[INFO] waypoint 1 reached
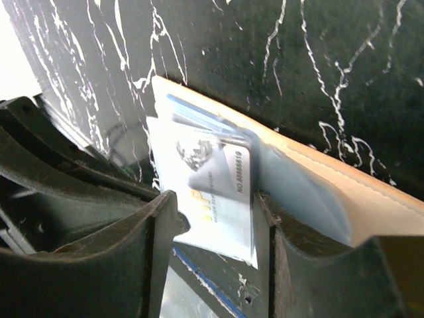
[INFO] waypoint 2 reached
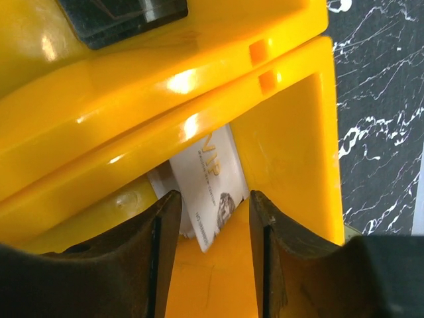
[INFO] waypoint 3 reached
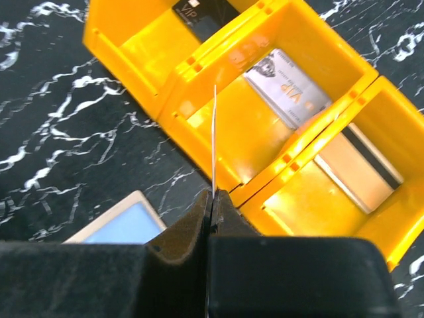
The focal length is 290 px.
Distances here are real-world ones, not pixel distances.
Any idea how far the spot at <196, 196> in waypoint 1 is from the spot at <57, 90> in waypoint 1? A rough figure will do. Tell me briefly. My estimate is 34 cm.
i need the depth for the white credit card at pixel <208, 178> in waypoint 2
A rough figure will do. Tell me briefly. I'd say 17 cm.
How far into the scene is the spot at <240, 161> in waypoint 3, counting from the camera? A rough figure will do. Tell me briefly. It's about 32 cm away.
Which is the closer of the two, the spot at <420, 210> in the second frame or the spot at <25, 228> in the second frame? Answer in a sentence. The spot at <25, 228> in the second frame is the nearer one.
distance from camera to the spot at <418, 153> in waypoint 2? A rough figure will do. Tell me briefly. Maybe 38 cm.
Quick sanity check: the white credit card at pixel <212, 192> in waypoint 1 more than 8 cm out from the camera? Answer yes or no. yes
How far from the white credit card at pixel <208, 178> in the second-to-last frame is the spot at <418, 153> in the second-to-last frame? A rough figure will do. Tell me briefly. roughly 36 cm
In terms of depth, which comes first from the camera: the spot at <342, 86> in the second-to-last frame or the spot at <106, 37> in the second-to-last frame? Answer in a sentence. The closer one is the spot at <106, 37> in the second-to-last frame.
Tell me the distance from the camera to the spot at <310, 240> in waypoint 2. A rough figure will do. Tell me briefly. Roughly 8 cm.
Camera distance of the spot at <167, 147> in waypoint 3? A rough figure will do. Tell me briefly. Somewhere near 32 cm.
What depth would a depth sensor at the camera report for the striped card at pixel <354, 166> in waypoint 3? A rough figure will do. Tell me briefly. Maybe 31 cm.
